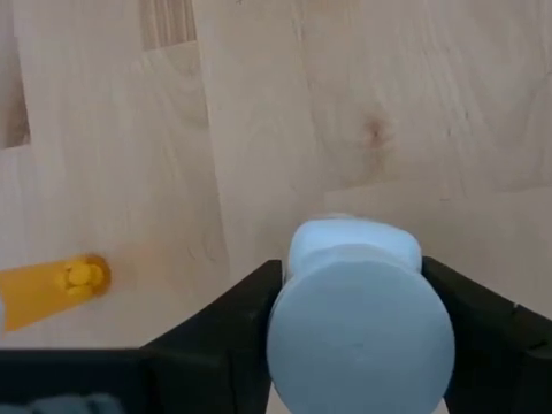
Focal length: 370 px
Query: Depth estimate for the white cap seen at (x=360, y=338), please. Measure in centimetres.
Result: 7.2
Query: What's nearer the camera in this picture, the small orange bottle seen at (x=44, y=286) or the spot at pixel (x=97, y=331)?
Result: small orange bottle seen at (x=44, y=286)
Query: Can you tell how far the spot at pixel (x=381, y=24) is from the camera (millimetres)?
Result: 149
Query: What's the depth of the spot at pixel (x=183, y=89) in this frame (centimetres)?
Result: 17.2
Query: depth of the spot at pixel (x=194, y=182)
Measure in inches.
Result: 6.8
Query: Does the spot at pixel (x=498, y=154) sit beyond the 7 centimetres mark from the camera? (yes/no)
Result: yes
